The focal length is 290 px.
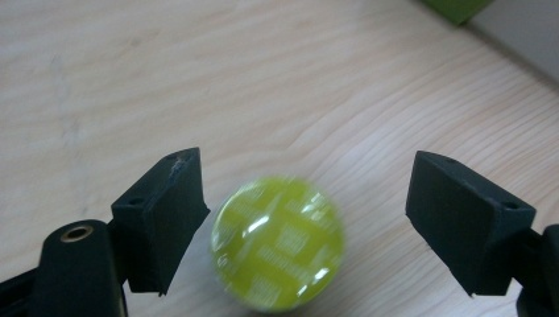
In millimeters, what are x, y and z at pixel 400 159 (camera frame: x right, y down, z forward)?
(74, 1, 172)

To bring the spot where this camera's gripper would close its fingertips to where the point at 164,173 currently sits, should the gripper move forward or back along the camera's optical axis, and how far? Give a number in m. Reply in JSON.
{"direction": "back", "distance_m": 0.030}

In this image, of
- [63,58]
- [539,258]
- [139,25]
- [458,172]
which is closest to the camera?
[539,258]

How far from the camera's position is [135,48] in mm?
232

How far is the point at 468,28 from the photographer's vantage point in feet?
0.785

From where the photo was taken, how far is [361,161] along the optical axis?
171mm

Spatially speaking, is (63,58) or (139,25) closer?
(63,58)

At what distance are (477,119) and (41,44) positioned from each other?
342 mm

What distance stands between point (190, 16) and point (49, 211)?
191 millimetres

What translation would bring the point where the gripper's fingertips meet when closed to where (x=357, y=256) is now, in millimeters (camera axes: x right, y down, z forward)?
(29, 43, 30)

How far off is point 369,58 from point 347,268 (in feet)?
0.520

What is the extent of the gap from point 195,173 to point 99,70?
0.593ft

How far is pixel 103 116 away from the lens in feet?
0.635

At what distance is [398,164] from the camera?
17.0 cm

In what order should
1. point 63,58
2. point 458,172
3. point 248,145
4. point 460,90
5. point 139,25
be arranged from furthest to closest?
1. point 139,25
2. point 63,58
3. point 460,90
4. point 248,145
5. point 458,172

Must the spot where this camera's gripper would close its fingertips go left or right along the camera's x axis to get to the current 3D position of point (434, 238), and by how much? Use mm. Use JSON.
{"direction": "right", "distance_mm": 38}

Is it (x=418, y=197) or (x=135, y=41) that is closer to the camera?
(x=418, y=197)

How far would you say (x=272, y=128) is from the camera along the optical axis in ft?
0.607

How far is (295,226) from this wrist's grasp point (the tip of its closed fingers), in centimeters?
2.4

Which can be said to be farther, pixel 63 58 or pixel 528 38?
pixel 63 58

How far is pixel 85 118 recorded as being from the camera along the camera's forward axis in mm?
193

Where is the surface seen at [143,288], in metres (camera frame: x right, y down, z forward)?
(-0.034, 0.033, 0.072)

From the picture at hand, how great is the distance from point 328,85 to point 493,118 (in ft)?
0.364

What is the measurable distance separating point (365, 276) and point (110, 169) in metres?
0.156

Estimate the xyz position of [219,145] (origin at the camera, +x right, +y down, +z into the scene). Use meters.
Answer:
(-0.037, -0.008, 0.178)

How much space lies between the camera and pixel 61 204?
0.159 metres

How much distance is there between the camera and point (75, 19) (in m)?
0.257
